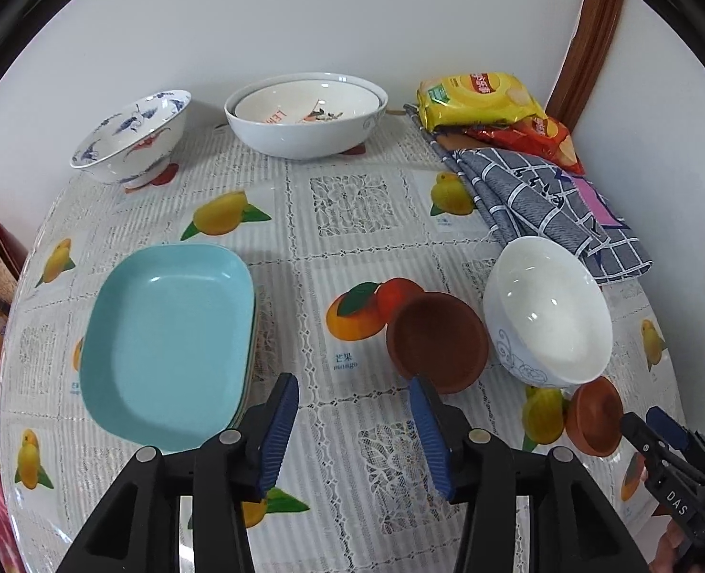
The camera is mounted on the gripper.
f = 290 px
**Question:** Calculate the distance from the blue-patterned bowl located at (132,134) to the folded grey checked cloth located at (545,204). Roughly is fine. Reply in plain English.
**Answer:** Measured in 3D, the distance from the blue-patterned bowl located at (132,134) to the folded grey checked cloth located at (545,204) is 534 mm.

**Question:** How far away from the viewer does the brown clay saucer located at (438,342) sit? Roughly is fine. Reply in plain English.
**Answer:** Along the camera's viewing axis, the brown clay saucer located at (438,342) is 193 mm out.

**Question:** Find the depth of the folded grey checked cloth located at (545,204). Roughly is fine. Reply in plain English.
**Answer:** The z-distance from the camera to the folded grey checked cloth located at (545,204) is 223 mm.

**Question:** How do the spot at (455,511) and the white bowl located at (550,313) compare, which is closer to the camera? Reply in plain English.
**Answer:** The nearer to the camera, of the spot at (455,511) and the white bowl located at (550,313), is the spot at (455,511).

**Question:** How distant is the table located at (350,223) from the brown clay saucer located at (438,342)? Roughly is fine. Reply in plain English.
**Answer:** distance from the brown clay saucer located at (438,342) to the table located at (350,223) is roughly 138 mm

